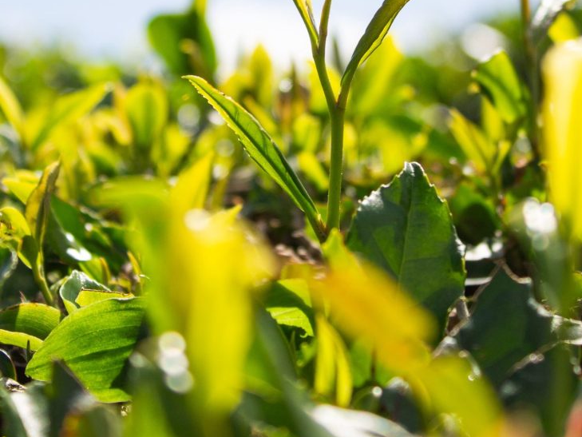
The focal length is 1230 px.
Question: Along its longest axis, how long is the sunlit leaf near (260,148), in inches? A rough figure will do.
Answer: 2 in

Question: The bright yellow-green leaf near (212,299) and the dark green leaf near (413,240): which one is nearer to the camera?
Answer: the bright yellow-green leaf

